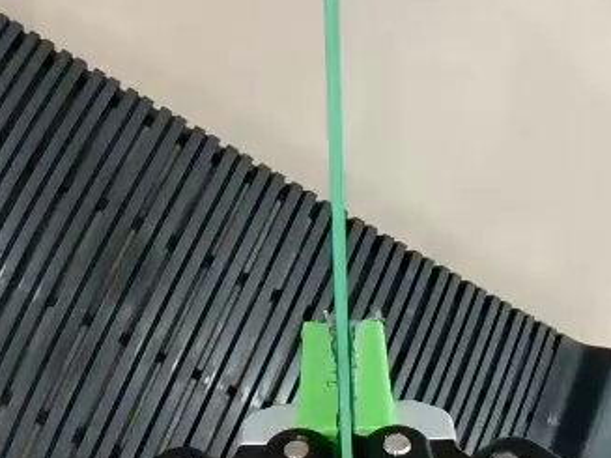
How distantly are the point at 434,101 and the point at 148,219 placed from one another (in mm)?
161

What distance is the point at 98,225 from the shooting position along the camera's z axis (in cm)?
25.5

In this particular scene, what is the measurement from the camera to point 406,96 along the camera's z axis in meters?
0.333

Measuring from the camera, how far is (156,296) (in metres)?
0.260

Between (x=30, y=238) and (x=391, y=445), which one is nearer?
(x=391, y=445)

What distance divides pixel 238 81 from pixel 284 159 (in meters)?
0.042

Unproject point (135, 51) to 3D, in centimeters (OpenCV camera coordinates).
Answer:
(-7.6, -7.8, 28.8)

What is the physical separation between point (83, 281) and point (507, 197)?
8.60 inches

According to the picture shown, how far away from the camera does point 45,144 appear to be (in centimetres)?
25.5

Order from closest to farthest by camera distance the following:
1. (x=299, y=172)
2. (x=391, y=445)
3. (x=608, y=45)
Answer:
1. (x=391, y=445)
2. (x=299, y=172)
3. (x=608, y=45)

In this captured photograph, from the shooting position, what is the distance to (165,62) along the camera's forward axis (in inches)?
11.54

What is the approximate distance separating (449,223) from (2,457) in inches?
9.15

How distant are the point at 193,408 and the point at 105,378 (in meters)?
0.036

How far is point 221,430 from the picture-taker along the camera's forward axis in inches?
10.35

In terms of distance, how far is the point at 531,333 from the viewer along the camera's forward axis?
0.319 m

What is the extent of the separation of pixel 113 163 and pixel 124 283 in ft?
0.154

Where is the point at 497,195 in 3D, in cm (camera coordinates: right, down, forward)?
(10.1, -1.7, 34.6)

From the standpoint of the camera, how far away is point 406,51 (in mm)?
336

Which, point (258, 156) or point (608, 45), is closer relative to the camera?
point (258, 156)

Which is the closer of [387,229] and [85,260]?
[85,260]

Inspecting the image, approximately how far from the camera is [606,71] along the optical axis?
38.4 centimetres

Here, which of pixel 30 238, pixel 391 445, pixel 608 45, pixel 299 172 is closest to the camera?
pixel 391 445

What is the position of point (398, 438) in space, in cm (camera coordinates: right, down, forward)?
(1.5, 3.4, 10.6)
